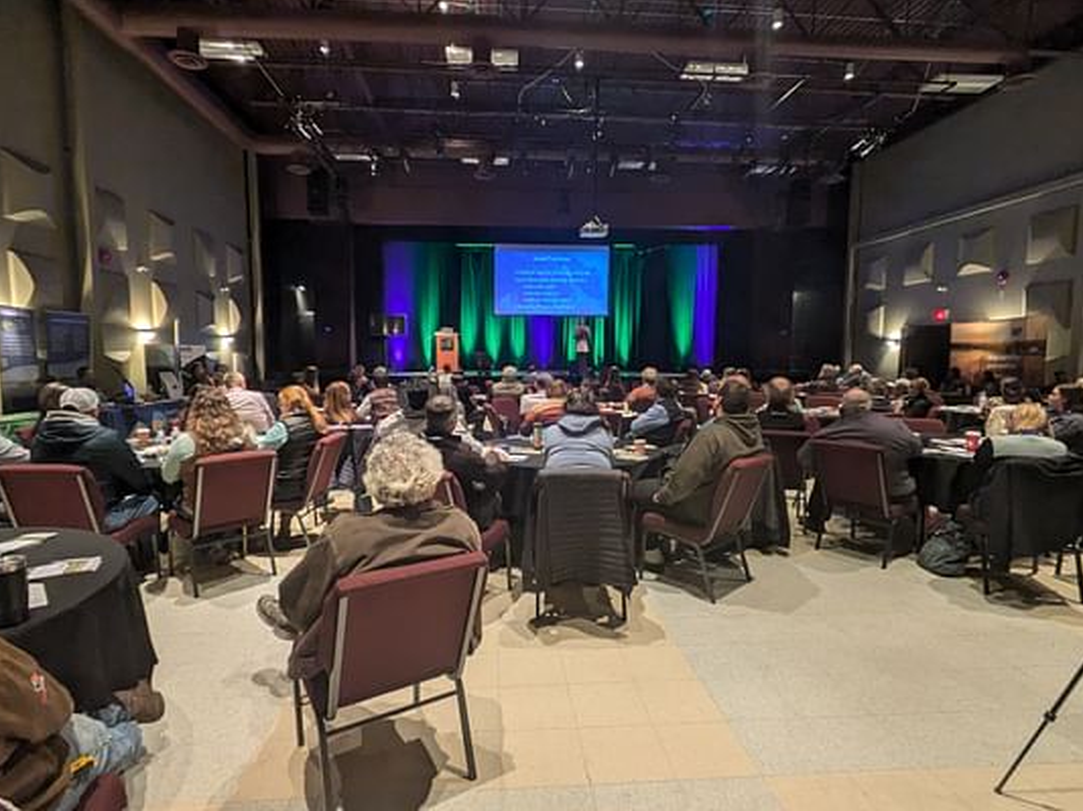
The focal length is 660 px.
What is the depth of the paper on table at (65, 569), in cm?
212.7
